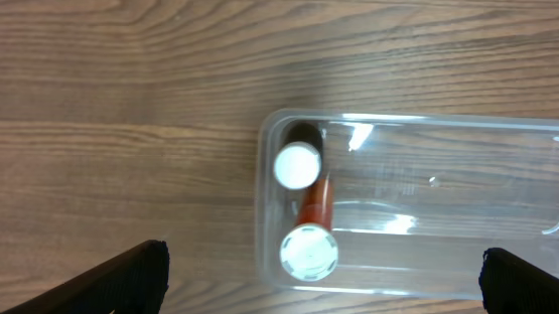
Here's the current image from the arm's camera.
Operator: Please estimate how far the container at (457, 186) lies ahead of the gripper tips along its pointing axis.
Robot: 20.8 centimetres
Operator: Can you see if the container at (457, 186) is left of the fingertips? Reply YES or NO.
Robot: NO
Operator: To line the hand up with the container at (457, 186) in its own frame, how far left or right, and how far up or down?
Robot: right: 13.5 centimetres, down: 11.2 centimetres
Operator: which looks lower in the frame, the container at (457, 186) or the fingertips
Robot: the fingertips
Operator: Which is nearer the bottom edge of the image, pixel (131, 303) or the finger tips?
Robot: pixel (131, 303)
